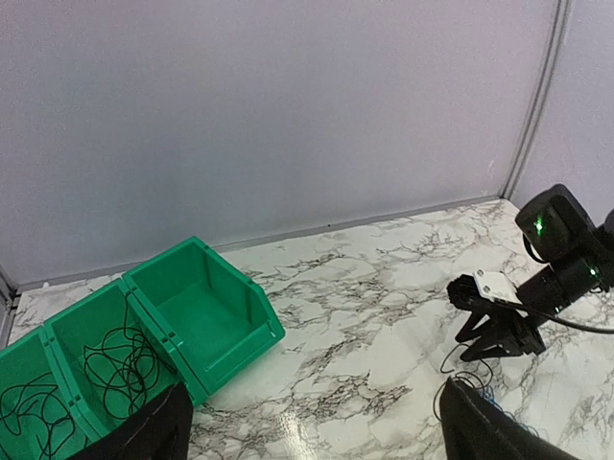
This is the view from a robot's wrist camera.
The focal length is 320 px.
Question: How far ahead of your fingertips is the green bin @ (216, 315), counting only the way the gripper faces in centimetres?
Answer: 27.5

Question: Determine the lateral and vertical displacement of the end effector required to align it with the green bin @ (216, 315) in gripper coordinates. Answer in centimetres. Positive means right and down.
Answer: (-13.4, 18.7)

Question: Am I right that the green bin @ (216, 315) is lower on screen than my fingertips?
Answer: no

